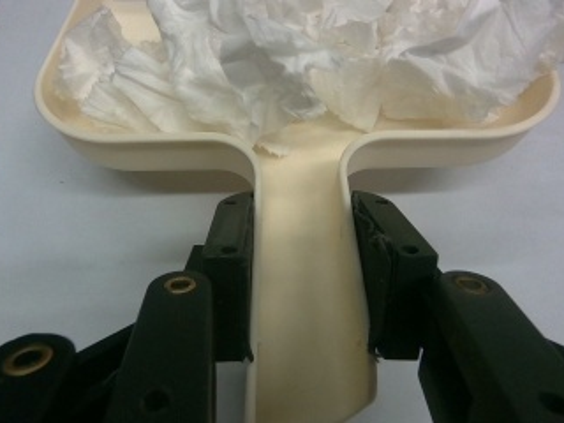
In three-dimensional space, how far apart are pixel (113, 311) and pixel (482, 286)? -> 4.1 in.
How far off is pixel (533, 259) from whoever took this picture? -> 5.4 in.
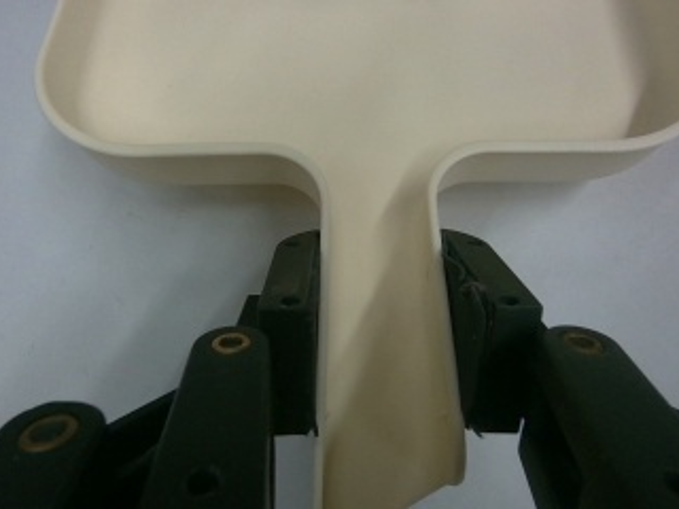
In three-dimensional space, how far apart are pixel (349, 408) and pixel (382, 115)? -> 2.9 in.
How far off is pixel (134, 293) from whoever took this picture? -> 5.4 in.
